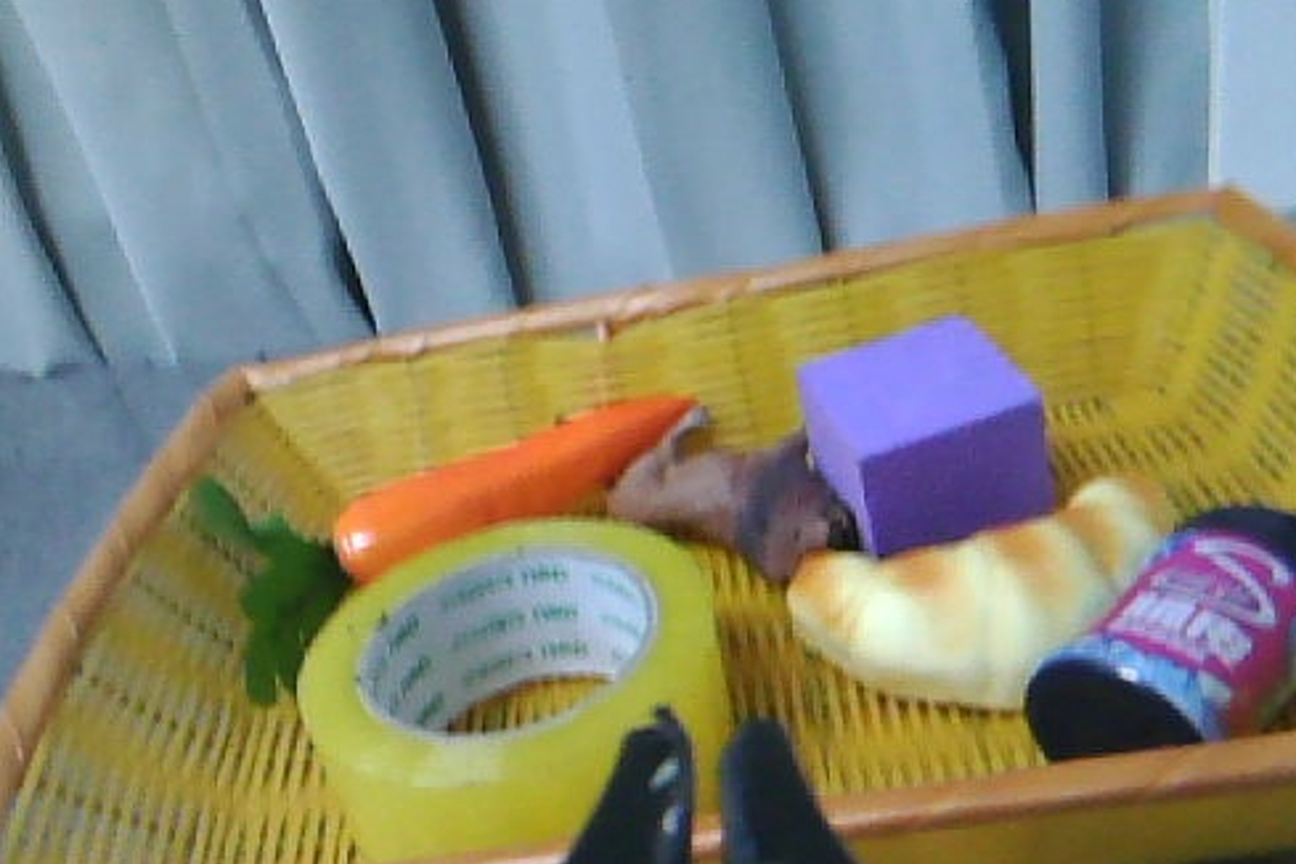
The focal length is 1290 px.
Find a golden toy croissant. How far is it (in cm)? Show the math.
Pixel: (984, 608)
Edges: (972, 537), (1019, 708)
Apparent size = √((1019 - 972)² + (708 - 537)²) = 177 px
True size ≈ 4.7 cm
Distance from the camera = focal length · true size / apparent size = 1290 · 4.7 / 177 = 34.3 cm
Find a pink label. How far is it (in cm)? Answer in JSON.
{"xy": [1193, 632], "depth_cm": 29.3}
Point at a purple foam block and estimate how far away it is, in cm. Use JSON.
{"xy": [918, 433], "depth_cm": 37.6}
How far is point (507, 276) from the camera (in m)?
0.68
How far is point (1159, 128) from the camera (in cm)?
62.2
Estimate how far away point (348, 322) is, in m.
0.68
